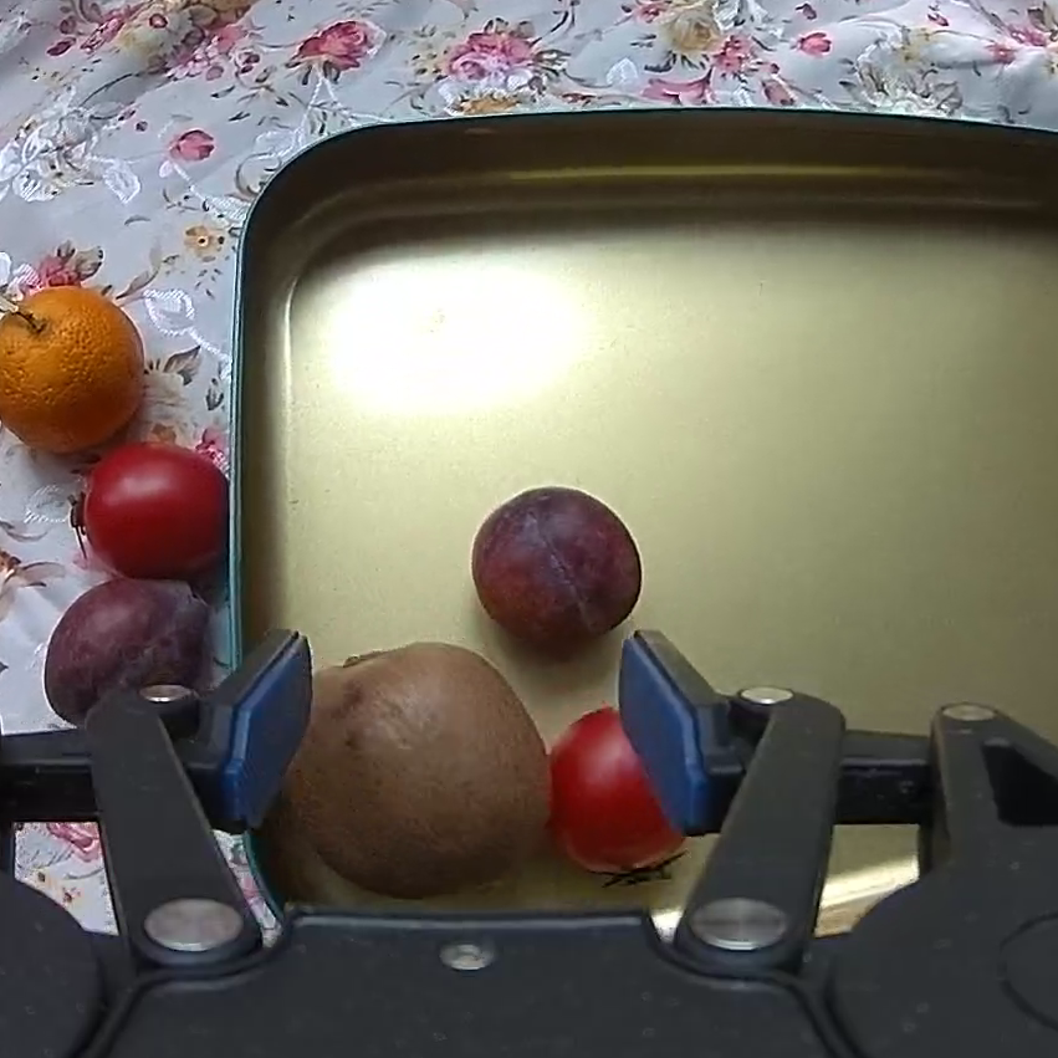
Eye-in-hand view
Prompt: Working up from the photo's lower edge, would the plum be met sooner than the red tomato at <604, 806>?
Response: No.

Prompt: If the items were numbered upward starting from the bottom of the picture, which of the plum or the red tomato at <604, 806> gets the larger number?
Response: The plum.

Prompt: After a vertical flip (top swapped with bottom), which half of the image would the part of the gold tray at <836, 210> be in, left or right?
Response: Right.

